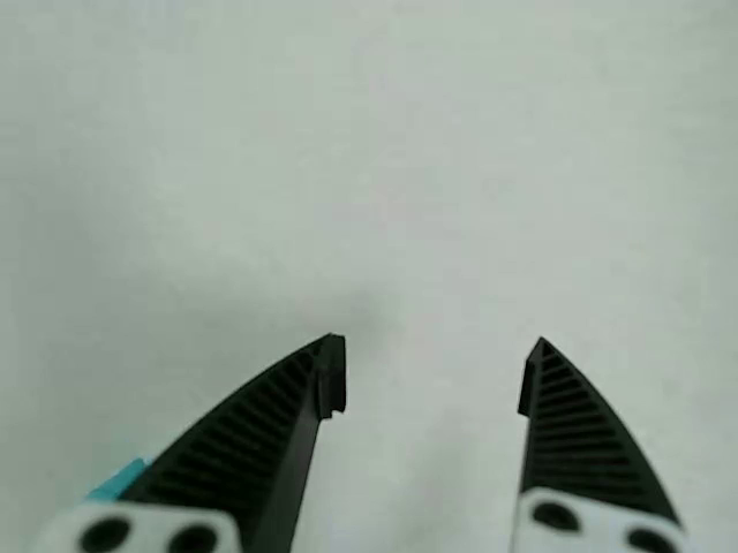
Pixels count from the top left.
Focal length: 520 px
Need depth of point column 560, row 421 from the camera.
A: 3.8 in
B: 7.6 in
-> A
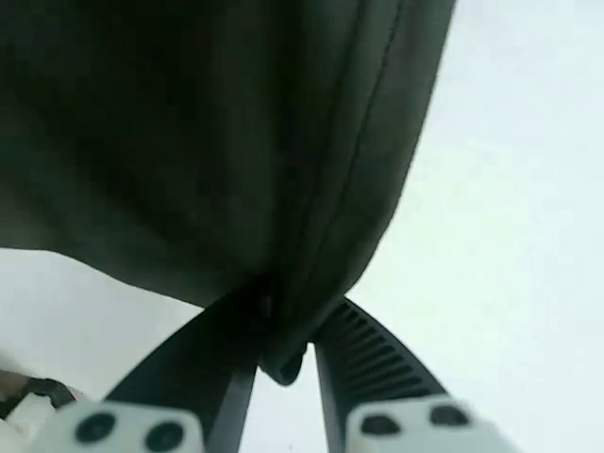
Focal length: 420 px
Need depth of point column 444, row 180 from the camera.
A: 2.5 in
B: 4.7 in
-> B
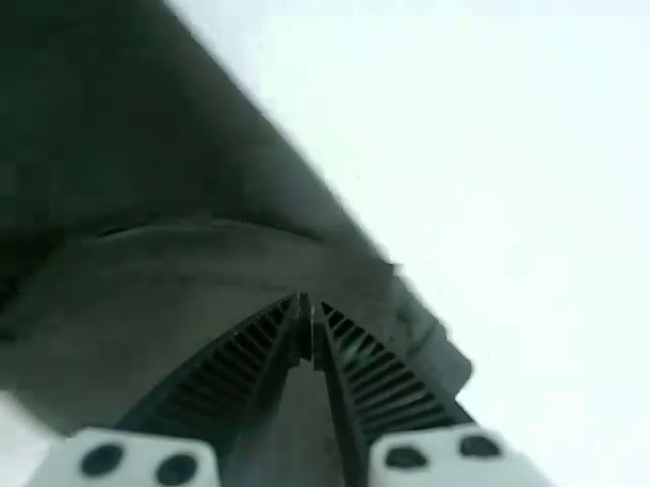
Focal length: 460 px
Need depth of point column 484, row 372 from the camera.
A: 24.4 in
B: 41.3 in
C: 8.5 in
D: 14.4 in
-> C
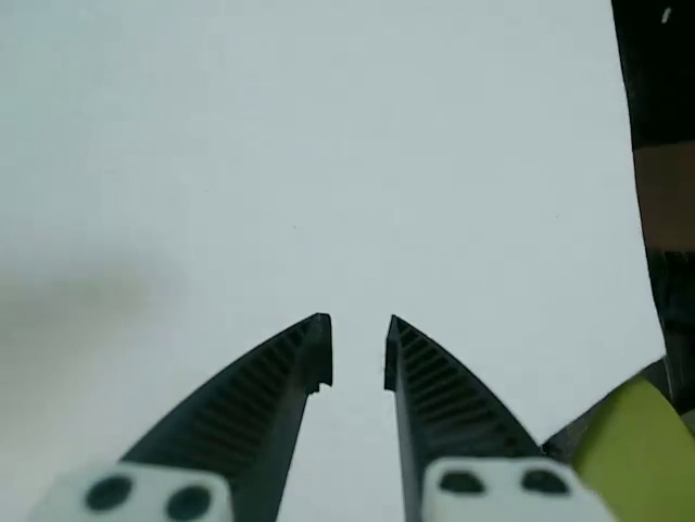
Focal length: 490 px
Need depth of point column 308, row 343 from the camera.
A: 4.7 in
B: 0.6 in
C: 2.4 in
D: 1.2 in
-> A
